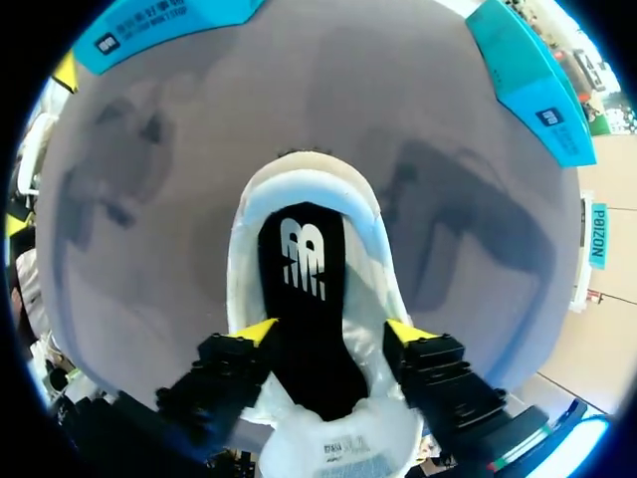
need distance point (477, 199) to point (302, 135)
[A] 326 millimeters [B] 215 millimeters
[B]
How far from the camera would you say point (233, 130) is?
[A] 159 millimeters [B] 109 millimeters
[A]
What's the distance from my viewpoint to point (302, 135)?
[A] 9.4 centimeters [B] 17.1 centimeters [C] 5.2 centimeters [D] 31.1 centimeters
[B]
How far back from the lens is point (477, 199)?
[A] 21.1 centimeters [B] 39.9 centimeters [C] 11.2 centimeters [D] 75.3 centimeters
[A]
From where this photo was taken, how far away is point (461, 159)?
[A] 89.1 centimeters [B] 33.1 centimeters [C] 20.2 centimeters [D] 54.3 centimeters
[C]
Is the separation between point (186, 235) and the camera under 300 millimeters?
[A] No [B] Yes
[B]
